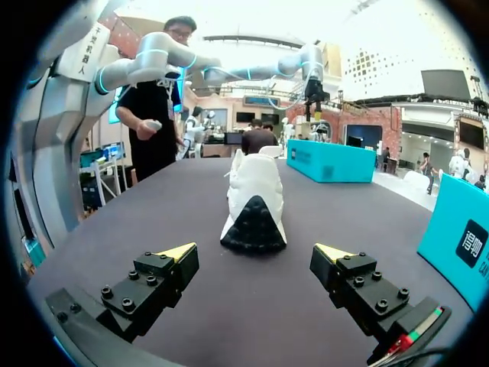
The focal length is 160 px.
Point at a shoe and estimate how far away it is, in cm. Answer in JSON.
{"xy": [254, 227], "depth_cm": 18.3}
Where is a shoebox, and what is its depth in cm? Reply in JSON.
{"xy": [326, 162], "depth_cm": 51.8}
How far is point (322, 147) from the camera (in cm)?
50.2
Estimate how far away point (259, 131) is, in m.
2.154
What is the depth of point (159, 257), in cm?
7.4
